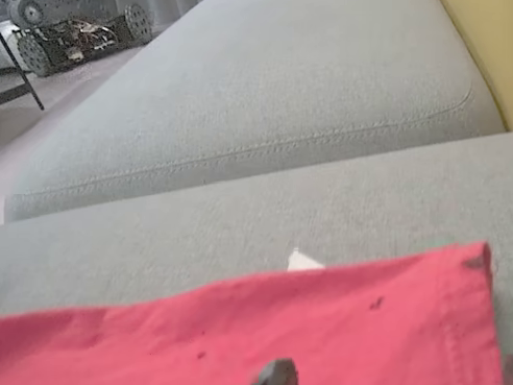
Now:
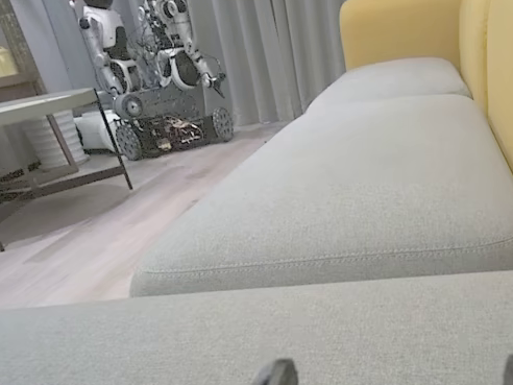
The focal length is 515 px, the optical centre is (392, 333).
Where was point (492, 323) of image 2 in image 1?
[424, 208]
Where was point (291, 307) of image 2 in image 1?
[164, 215]
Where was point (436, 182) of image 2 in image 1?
[363, 46]
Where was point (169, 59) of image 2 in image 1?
out of view
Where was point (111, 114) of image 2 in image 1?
[7, 24]
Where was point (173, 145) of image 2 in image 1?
[86, 54]
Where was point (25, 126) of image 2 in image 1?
out of view
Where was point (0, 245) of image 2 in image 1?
out of view
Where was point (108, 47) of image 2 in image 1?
out of view
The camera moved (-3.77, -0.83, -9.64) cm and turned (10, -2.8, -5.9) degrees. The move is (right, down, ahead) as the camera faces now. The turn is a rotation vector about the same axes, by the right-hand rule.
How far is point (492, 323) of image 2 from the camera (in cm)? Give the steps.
In image 1: (424, 208)
Lens distortion: small
Without the rotation = (424, 208) rotated by (-10, 2.8, 5.9) degrees = (456, 305)
Shift in x = 456 - 492 = -36 px
Pixels from centre = 456 - 392 = 64 px
Depth = (focal length · move right - pixels from centre · move ahead) / shift = (515 · (-3.77) - 64 · (-9.64)) / (-36) = (-1941.55 - (-616.96)) / (-36) = -1324.59 / (-36) = 36.8 cm
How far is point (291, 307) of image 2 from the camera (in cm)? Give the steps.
In image 1: (164, 215)
Lens distortion: small
Without the rotation = (164, 215) rotated by (-10, 2.8, 5.9) degrees = (207, 288)
Shift in x = 207 - 291 = -84 px
Pixels from centre = 207 - 392 = -185 px
Depth = (focal length · move right - pixels from centre · move ahead) / shift = (515 · (-3.77) - (-185) · (-9.64)) / (-84) = (-1941.55 - 1783.4) / (-84) = -3724.95 / (-84) = 44.3 cm
